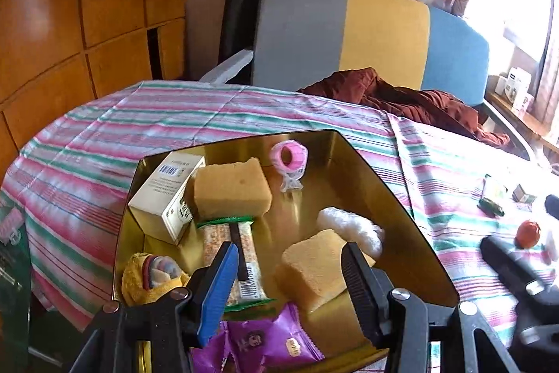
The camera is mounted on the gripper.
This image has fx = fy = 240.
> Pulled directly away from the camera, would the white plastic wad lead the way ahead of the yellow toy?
yes
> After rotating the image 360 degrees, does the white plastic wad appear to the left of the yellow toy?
no
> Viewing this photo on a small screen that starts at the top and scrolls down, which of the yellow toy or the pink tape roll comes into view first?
the pink tape roll
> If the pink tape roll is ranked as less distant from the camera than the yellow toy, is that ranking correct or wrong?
wrong
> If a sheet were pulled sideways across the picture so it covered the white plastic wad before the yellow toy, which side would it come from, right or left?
right
